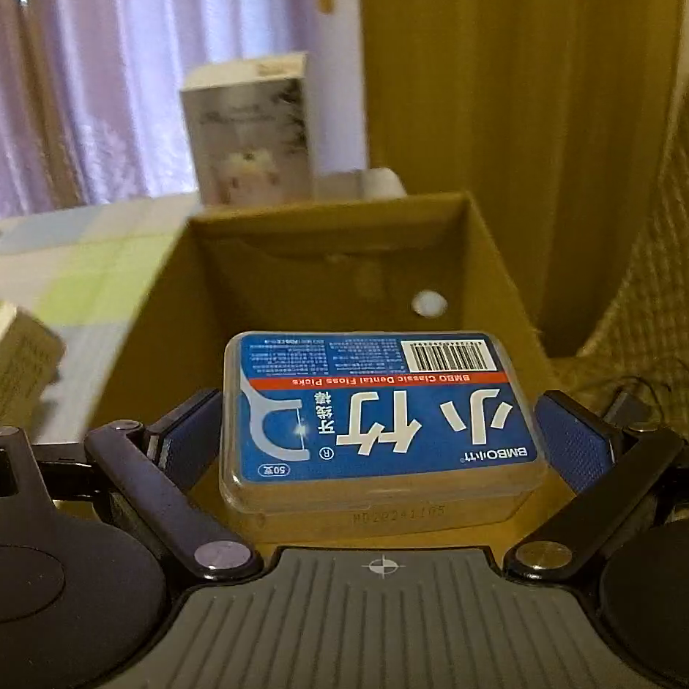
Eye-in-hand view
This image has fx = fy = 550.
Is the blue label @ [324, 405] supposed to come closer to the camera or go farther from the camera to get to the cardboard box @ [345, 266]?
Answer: farther
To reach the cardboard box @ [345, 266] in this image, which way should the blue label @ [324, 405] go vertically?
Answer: up
